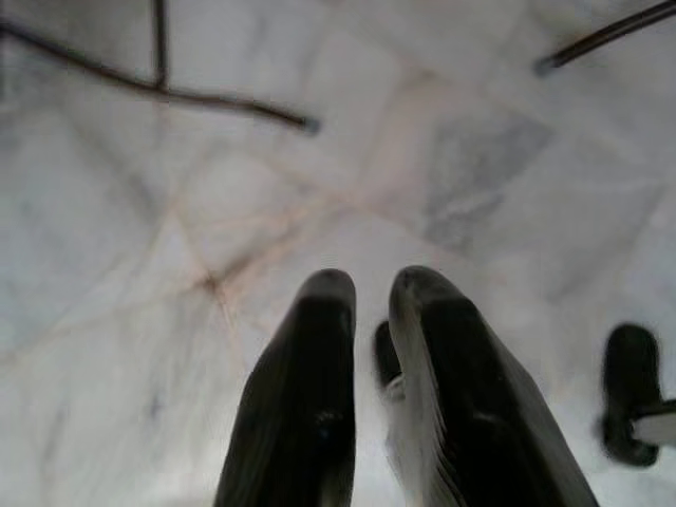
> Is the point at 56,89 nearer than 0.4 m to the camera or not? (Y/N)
N.
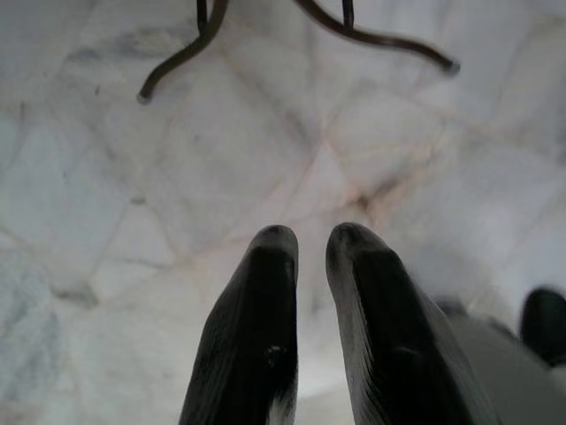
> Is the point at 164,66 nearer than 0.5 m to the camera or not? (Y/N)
N.
